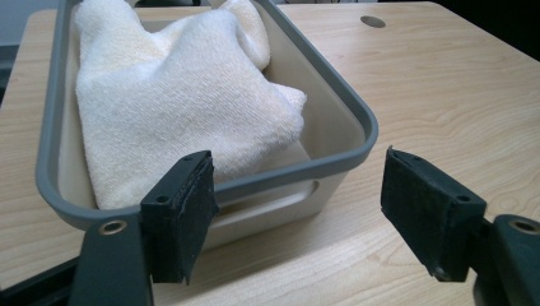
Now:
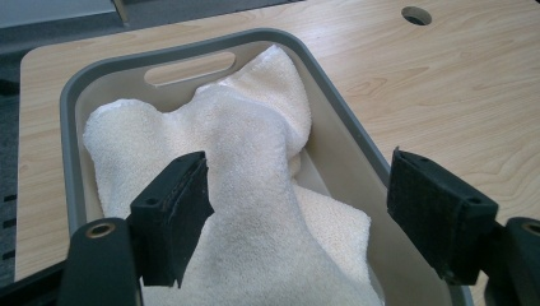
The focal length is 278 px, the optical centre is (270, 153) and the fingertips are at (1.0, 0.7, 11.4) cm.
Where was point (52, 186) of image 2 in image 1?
[37, 94]
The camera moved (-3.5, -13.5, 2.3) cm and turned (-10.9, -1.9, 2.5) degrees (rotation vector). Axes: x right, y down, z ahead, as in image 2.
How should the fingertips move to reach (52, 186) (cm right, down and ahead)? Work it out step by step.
In image 1: (37, 94)
Lens distortion: small
Without the rotation = (37, 94) rotated by (10.9, 1.9, -2.5) degrees = (36, 49)
Disparity in y = 49 − 186 = -137 px
Pixels from centre = 49 − 153 = -104 px
Depth = (focal length × move down − pixels from centre × move ahead) ÷ disparity = (278 × (-13.5) − (-104) × 2.3) ÷ (-137) = (-3753 − (-239.2)) ÷ (-137) = -3513.8 ÷ (-137) = 25.6 cm
Right of the camera ≈ -20.3 cm
Down from the camera ≈ 3.1 cm
Offset = (right, down, depth) − fingertips = (-20.3, 3.1, 25.6) − (1.0, 0.7, 11.4) = (-21.3, 2.4, 14.2) cm
Would closing now pinch that exact spot? no
